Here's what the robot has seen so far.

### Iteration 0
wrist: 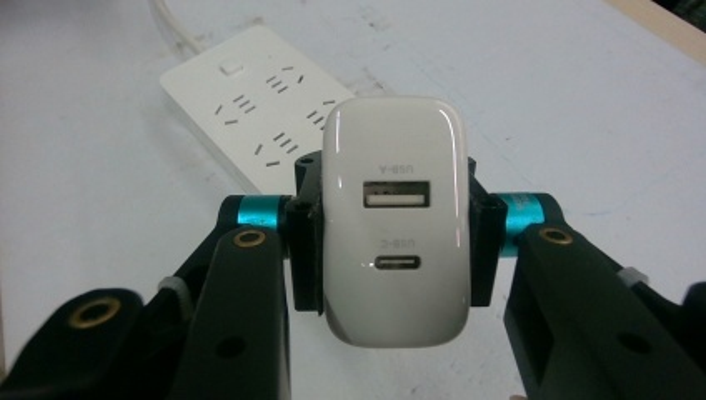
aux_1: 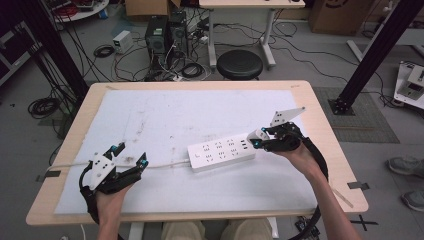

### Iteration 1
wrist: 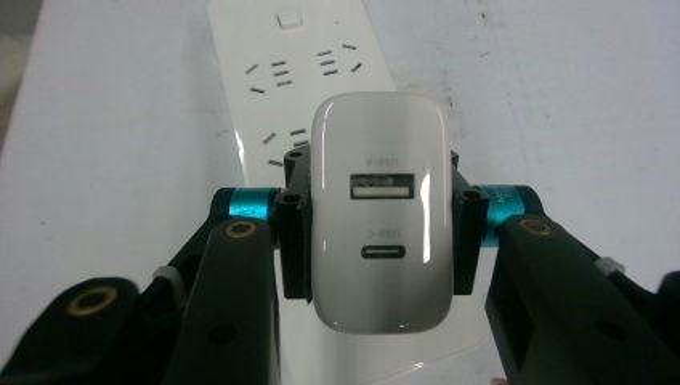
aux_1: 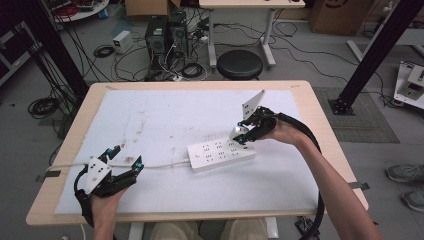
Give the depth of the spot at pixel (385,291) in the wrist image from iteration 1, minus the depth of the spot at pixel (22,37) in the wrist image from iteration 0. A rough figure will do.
-0.21m.

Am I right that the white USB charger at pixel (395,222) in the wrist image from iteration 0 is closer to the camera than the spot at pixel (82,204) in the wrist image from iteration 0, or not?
Yep.

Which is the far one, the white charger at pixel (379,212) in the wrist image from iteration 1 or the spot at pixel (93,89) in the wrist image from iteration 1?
The spot at pixel (93,89) in the wrist image from iteration 1.

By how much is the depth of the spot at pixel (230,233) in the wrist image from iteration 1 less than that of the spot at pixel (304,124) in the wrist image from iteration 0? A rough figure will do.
0.14m.

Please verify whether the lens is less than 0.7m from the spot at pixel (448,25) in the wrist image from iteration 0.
Yep.

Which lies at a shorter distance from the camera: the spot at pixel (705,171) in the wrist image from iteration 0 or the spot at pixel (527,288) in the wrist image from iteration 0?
The spot at pixel (527,288) in the wrist image from iteration 0.

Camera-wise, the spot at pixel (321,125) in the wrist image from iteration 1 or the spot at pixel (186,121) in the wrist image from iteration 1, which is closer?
The spot at pixel (321,125) in the wrist image from iteration 1.

